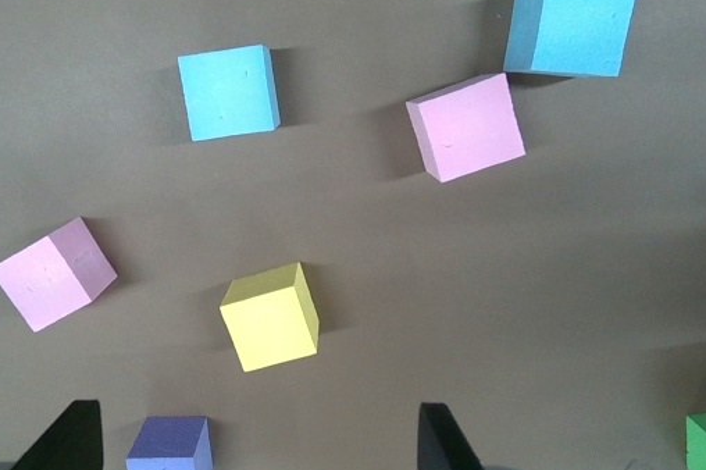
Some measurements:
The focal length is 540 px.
Q: To grab the pink block @ [53, 278] from the side while staying clear of the yellow cube @ [268, 313], approach from its right or left side, camera's view?
A: left B: right
A: A
Q: A box must be placed so both the yellow cube @ [268, 313] and the light blue block @ [569, 21] are to its left in the image. Which one should it sit just beside, the light blue block @ [569, 21] or the yellow cube @ [268, 313]?
A: the light blue block B: the yellow cube
A: A
Q: Scanning the image column by column from left to right, which do you reach first, the pink block @ [53, 278] or the light blue block @ [569, 21]?
A: the pink block B: the light blue block
A: A
Q: Suppose the image is mirrored top-to-bottom; is the light blue block @ [569, 21] then positioned lower in it than the pink block @ [53, 278]?
A: yes B: no
A: A
Q: Which is nearer to bumping into the bottom border of the picture: the yellow cube @ [268, 313] or the light blue block @ [569, 21]?
A: the yellow cube B: the light blue block
A: A
